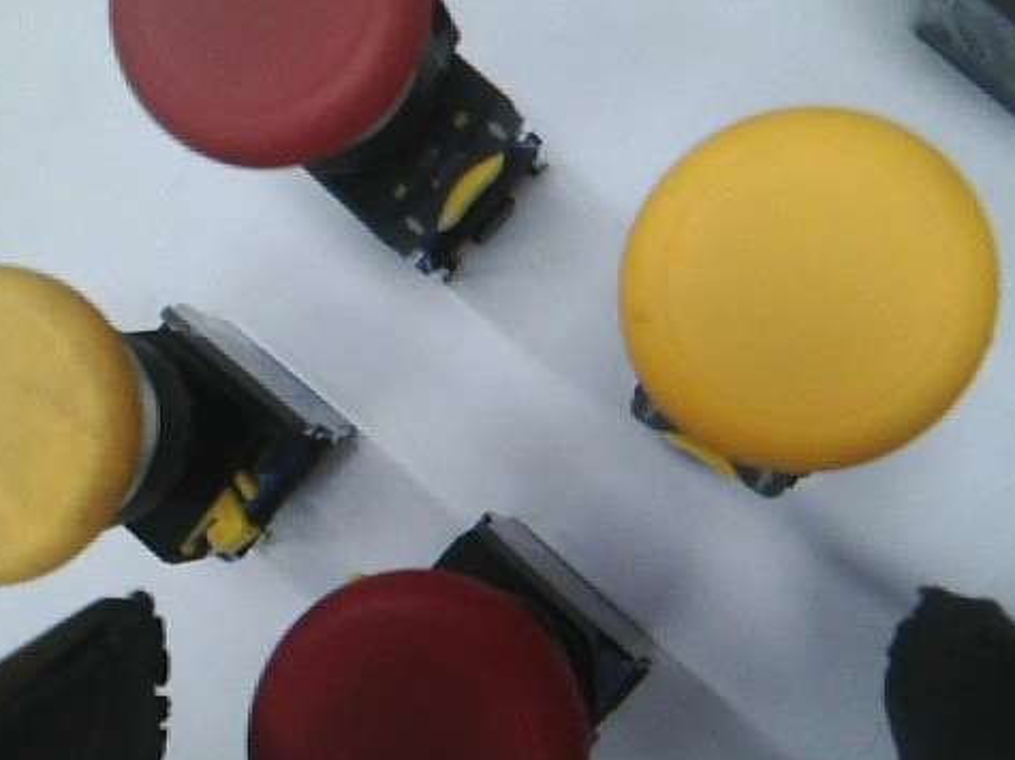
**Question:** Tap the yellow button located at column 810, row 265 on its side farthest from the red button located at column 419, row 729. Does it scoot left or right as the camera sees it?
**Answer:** Left.

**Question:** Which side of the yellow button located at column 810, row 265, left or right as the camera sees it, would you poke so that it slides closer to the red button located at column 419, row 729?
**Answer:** Right.

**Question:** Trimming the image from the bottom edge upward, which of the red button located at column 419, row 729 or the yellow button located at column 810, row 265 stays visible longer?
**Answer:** The yellow button.

